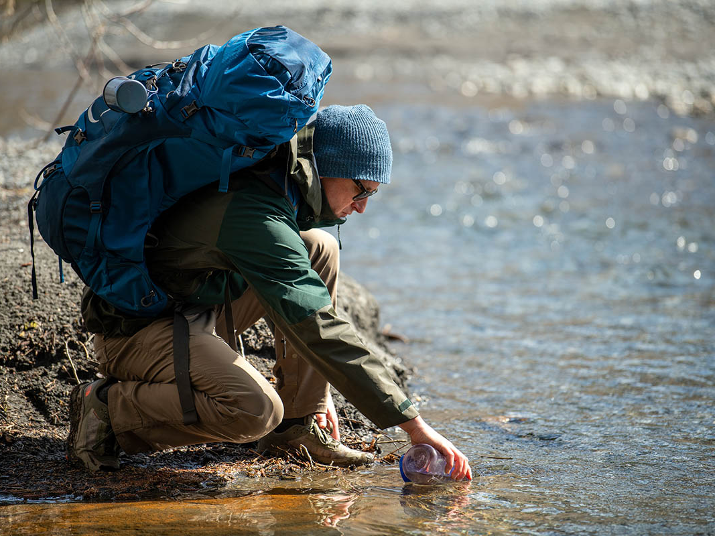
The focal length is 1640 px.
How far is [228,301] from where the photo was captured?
6.54 m

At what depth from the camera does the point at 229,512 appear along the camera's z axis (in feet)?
19.9

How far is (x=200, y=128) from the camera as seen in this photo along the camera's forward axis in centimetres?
556

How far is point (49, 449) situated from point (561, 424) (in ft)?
9.00

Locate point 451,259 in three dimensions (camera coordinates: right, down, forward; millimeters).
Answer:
(922, -82, 15990)

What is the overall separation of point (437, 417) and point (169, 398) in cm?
266

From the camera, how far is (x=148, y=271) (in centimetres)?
601

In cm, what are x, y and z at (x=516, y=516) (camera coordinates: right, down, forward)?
(59, 93, 613)

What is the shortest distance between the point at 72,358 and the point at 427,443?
2.51 m

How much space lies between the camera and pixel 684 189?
20803 mm

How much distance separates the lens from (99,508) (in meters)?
6.03

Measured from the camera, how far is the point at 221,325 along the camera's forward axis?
6.91m

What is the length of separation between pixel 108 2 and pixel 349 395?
49.6 m

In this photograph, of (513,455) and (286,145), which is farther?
(513,455)

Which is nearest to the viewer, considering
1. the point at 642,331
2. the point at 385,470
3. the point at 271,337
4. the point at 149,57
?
the point at 385,470

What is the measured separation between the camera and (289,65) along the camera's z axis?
5.40 meters

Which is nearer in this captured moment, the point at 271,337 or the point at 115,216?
the point at 115,216

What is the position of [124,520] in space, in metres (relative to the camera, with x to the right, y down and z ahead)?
(-0.83, 0.90, 5.83)

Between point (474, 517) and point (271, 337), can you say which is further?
point (271, 337)

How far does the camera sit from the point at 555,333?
11786 mm

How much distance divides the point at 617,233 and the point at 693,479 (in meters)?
10.7

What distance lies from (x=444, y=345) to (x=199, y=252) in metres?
5.62

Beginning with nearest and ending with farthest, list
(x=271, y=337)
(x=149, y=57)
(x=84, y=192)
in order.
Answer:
(x=84, y=192), (x=271, y=337), (x=149, y=57)
